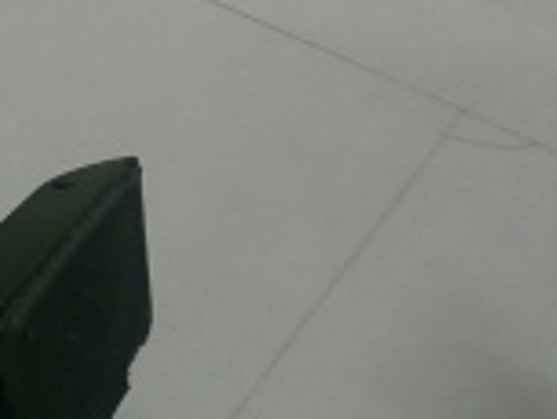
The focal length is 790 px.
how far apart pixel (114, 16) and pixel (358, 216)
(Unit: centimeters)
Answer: 9.0
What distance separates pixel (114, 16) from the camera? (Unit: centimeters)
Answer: 20.8
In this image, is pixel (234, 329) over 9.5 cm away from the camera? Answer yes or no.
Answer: yes
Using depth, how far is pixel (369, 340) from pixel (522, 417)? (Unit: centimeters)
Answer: 3.1
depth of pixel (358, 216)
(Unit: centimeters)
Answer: 16.3
